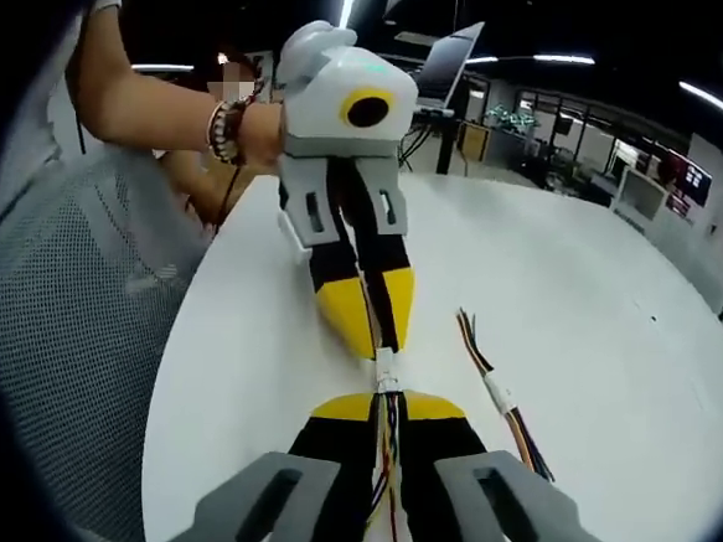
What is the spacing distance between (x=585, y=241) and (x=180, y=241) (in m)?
0.659

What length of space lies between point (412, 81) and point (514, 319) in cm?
21.1

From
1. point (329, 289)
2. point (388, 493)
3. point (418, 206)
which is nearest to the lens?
point (388, 493)

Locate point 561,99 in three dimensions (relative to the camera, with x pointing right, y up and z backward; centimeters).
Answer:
(383.4, 347.6, -317.9)

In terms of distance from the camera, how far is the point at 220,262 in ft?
0.845

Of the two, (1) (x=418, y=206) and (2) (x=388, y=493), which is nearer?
(2) (x=388, y=493)

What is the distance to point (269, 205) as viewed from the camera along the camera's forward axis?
37.7 cm

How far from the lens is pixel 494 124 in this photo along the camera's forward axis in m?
4.158

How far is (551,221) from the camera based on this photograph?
42.1 cm

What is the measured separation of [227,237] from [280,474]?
30.5cm

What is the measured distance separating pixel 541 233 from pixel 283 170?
412 mm

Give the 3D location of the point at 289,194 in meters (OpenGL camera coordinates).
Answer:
(-0.043, 0.046, -0.147)

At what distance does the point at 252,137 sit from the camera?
0.567 ft

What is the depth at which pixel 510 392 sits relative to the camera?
141 mm

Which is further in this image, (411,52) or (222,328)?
(411,52)

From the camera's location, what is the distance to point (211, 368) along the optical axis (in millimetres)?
159

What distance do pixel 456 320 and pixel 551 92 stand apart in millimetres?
6030

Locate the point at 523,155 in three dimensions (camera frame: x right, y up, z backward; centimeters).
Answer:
(303.8, 224.4, -393.5)

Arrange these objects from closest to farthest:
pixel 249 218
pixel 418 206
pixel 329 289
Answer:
1. pixel 329 289
2. pixel 249 218
3. pixel 418 206

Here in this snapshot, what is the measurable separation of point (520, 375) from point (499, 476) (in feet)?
0.494

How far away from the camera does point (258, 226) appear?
32.2 cm

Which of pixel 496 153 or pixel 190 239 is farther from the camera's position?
pixel 496 153

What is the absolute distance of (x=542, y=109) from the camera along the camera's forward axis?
3575 mm
